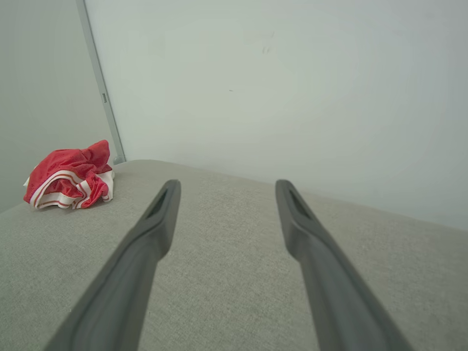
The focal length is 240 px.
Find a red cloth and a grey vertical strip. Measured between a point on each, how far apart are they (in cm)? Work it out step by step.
Red cloth: at (69, 181), depth ≈ 42.6 cm
Grey vertical strip: at (85, 15), depth ≈ 85.8 cm
Gap in the image plane ≈ 64.9 cm
Depth gap = 85.8 - 42.6 = 43.2 cm
Total distance = sqrt(gap in the image plane^2 + depth gap^2) = sqrt(64.9^2 + 43.2^2) = 78.0 cm
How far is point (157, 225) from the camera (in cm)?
8.3
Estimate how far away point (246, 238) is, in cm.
32.0
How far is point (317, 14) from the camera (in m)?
0.479
